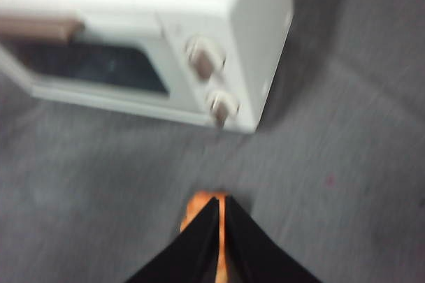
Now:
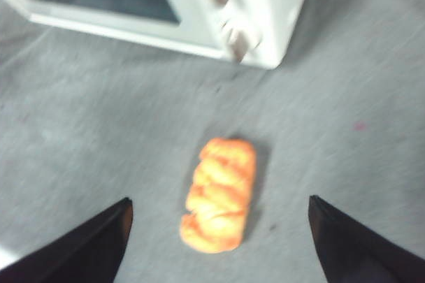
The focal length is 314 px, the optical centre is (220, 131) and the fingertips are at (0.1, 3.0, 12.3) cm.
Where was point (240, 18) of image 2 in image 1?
[220, 90]
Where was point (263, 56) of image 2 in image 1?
[241, 122]
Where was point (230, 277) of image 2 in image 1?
out of view
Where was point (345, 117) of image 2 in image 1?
[316, 174]
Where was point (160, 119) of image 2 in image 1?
[148, 179]
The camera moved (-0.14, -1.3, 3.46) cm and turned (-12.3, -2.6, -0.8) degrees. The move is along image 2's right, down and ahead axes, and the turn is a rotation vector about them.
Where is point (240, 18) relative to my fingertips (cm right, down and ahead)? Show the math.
In image 1: (220, 90)
Lens distortion: small
Without the rotation = (220, 90) rotated by (12.3, 2.6, 0.8) degrees = (236, 18)
Shift in x = 236 − 240 = -4 px, too small to triangulate
Depth ≈ 26.8 cm
Right of the camera = (x − centre x) × depth / focal length = (240 − 220) × 26.8 / 314 = 1.7 cm
Down from the camera = (y − centre y) × depth / focal length = (18 − 131) × 26.8 / 314 = -9.6 cm
From the fingertips = (right, down, depth) − fingertips = (1.7, -9.6, 26.8) − (0.1, 3.0, 12.3) = (1.6, -12.6, 14.5) cm
Would the fingertips close on that exact spot? no
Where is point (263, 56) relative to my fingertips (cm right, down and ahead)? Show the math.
In image 1: (241, 122)
Lens distortion: small
Without the rotation = (241, 122) rotated by (12.3, 2.6, 0.8) degrees = (257, 53)
Shift in x = 257 − 263 = -6 px, too small to triangulate
Depth ≈ 31.2 cm
Right of the camera ≈ 4.3 cm
Down from the camera ≈ -7.3 cm
From the fingertips = (right, down, depth) − fingertips = (4.3, -7.3, 31.2) − (0.1, 3.0, 12.3) = (4.2, -10.3, 18.9) cm
Would the fingertips close on that exact spot? no
